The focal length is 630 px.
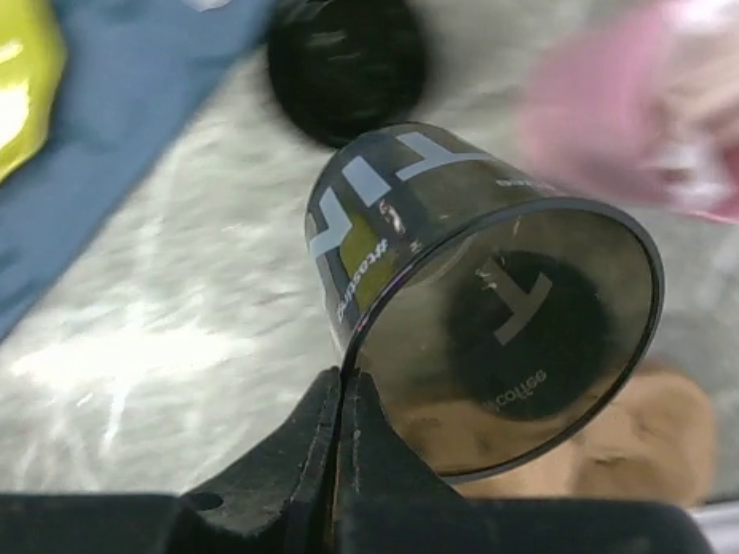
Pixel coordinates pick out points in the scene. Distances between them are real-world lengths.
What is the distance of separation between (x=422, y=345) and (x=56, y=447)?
13.59 inches

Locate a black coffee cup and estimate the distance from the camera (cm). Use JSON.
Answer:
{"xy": [484, 297], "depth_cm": 20.5}

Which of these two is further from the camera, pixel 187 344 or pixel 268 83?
pixel 187 344

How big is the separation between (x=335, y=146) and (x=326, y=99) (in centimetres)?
2.4

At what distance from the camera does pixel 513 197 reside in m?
0.141

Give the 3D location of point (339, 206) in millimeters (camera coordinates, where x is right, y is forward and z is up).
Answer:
(-9, 177, 19)

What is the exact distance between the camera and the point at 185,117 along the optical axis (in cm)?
39.1

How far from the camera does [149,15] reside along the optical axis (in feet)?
1.242

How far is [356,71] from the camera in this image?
1.086 feet

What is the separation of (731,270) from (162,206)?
39.6 cm

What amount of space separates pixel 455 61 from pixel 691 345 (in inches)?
10.41

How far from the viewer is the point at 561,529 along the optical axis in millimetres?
32

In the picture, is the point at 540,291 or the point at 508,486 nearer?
the point at 540,291

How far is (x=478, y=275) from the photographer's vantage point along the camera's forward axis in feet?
0.679

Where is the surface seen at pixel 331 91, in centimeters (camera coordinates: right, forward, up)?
(-2.0, 33.2, 9.6)

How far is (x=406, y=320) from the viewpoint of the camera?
0.201 metres

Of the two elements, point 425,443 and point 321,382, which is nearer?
point 321,382

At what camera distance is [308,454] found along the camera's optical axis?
0.306ft
